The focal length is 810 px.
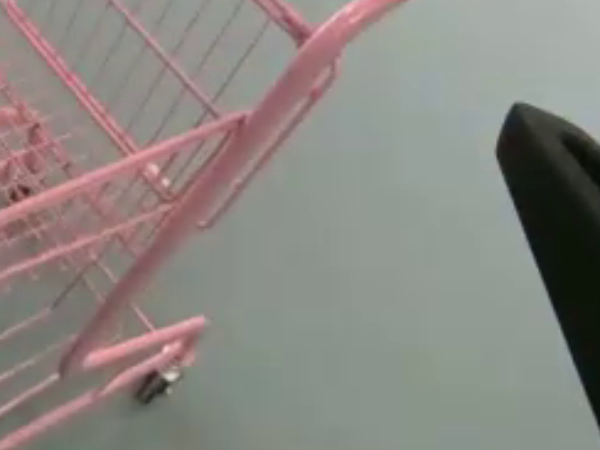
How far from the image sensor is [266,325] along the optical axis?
1.318 metres

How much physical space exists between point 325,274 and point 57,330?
473 mm

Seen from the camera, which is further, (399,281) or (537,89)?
(537,89)

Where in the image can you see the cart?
(75, 185)

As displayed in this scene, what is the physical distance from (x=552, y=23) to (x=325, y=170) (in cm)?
87.2

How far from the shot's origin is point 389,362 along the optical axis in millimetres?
1382

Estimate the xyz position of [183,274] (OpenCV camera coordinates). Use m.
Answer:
(-0.191, 0.082, 1.298)

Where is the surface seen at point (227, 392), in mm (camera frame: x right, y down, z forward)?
(-115, 251, 1235)

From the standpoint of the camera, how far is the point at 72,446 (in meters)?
1.098

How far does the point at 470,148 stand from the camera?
1.721 metres

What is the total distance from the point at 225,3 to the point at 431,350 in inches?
31.13

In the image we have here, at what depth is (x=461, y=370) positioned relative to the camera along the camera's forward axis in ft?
4.706

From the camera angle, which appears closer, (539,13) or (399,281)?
(399,281)

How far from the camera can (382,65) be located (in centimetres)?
174.0

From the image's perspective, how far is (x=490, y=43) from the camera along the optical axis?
193.9cm

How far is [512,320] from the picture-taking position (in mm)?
1532

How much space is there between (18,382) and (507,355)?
0.824 m

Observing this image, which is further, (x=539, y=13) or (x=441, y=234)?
(x=539, y=13)
